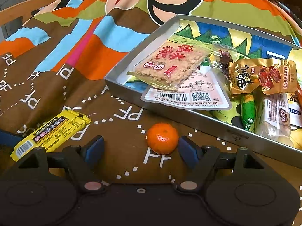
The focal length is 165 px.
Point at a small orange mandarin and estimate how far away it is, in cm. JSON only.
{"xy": [162, 138], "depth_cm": 15.7}
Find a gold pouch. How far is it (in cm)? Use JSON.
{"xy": [260, 77], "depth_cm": 16.1}
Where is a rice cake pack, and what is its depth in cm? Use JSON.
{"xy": [167, 67], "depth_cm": 21.4}
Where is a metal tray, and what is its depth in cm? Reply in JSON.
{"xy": [248, 136], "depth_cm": 12.9}
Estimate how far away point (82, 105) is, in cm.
22.2
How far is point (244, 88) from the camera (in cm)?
17.4
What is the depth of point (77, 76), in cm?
24.2
